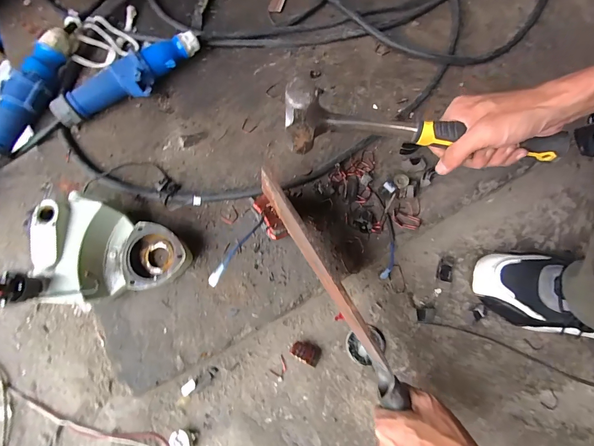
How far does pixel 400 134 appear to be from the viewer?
35.9 cm

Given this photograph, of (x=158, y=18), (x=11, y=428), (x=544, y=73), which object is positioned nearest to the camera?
(x=11, y=428)

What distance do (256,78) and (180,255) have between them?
1.047 ft

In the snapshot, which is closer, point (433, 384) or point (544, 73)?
point (433, 384)

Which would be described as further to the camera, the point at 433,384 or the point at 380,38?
the point at 380,38

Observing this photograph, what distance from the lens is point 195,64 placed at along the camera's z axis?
55.3 cm

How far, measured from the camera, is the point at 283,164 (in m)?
0.482

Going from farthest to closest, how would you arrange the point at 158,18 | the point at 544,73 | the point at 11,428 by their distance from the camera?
the point at 158,18
the point at 544,73
the point at 11,428

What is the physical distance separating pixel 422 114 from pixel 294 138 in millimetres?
255

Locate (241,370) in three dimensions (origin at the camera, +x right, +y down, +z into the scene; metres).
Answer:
(-0.074, 0.197, 0.432)

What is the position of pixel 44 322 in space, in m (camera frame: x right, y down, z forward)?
(-0.364, 0.142, 0.464)

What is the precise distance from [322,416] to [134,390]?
235mm

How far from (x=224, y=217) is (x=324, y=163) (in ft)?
0.536

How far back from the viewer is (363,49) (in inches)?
21.89

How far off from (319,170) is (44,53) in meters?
0.471

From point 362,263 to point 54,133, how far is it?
0.510m

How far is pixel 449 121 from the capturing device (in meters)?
0.352

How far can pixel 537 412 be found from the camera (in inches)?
16.33

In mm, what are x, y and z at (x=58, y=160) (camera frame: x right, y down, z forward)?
(-371, -97, 500)

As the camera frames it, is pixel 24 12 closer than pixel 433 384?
No

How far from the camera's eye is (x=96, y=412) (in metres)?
0.419

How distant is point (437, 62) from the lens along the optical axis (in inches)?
20.96

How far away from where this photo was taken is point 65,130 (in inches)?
19.82
